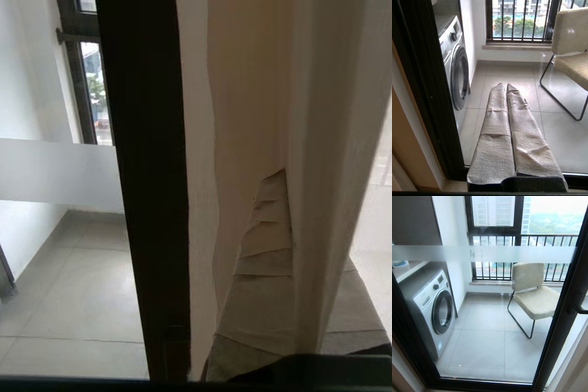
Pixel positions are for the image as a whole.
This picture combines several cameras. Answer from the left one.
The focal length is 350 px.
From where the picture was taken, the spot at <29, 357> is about 156.0 cm away.
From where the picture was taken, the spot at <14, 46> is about 171.1 cm away.
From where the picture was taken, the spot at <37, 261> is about 197.2 cm away.
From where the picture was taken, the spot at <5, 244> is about 173.2 cm away.
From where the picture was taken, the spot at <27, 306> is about 176.7 cm away.
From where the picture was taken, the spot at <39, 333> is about 165.1 cm away.
